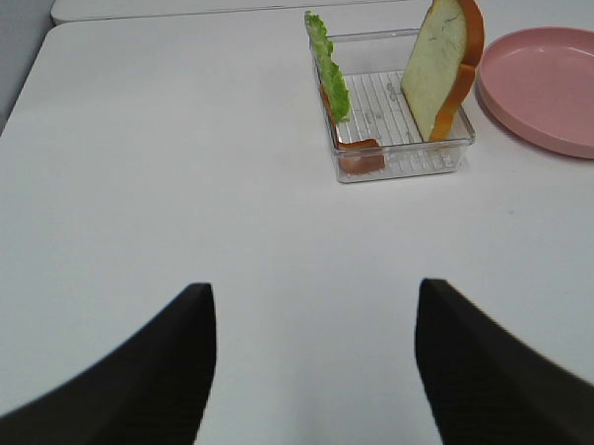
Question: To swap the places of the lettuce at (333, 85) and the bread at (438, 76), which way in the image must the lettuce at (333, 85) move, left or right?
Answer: right

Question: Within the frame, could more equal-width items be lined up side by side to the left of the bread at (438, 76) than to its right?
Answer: yes

